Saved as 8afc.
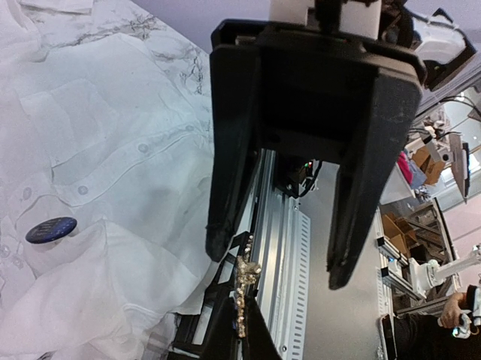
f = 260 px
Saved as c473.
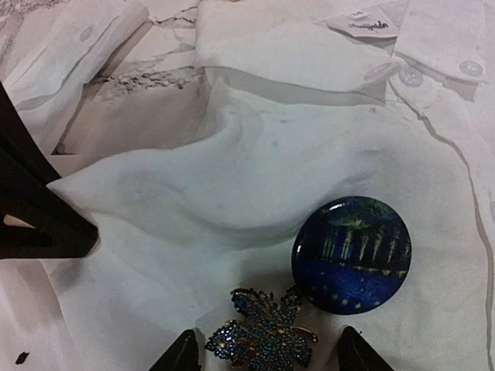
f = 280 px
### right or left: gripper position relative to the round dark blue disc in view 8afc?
right

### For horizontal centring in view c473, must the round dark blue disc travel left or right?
left

